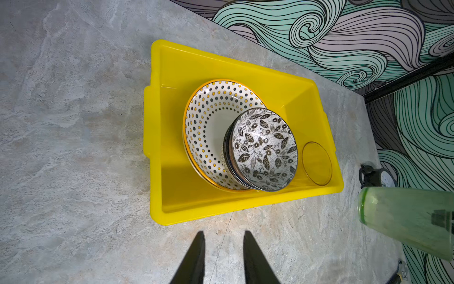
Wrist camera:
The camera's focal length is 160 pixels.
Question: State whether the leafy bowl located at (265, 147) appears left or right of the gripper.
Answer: Right.

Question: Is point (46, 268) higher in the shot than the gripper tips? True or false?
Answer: False.

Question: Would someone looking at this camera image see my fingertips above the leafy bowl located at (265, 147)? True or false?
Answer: False.

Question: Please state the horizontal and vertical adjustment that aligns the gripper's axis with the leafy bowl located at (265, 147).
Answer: Right by 7.7 cm, down by 4.2 cm.

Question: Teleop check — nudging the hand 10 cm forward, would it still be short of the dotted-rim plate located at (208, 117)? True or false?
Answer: True.

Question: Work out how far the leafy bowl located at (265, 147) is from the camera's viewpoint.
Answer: About 28.3 cm.

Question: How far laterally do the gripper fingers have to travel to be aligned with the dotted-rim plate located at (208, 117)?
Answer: Left by 2.5 cm.

